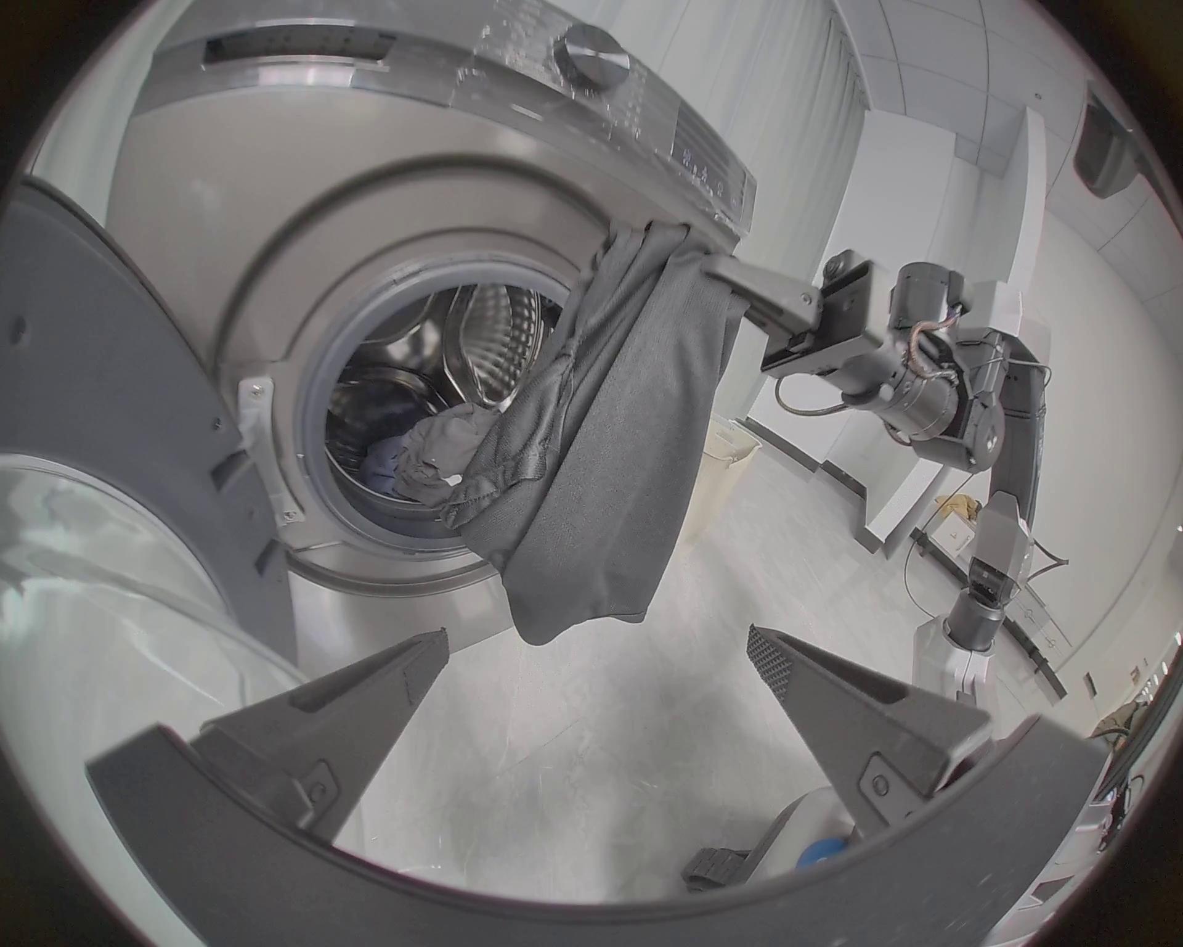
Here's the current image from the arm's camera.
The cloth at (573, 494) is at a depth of 18.0 cm.
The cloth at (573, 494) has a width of 11.7 cm.
